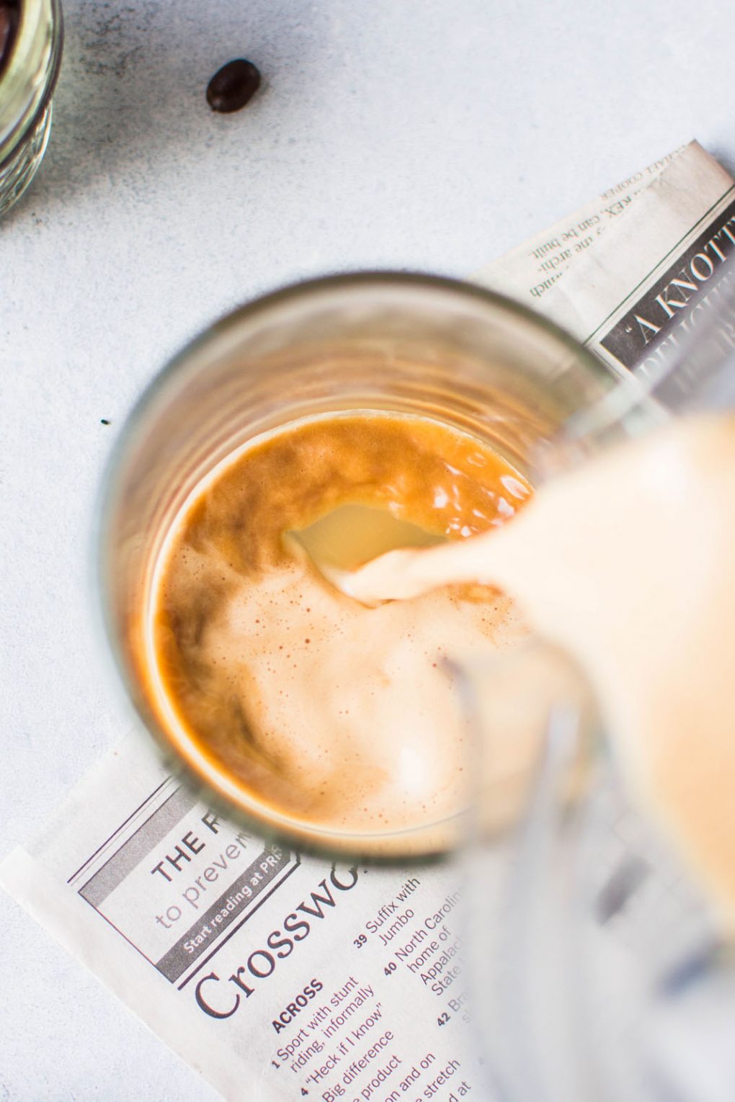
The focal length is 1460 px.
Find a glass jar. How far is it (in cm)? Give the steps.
Pixel: (316, 378)
Opposite edges: (122, 673), (462, 286)
Size in pixels = √((462 − 122)² + (673 − 286)²) = 515 px
Actual size ≈ 7.5 cm
Depth = focal length × actual size / size in pixels = 1460 × 7.5 / 515 = 21.3 cm
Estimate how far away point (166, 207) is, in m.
0.239
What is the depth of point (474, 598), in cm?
23.5
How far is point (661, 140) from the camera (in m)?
0.251
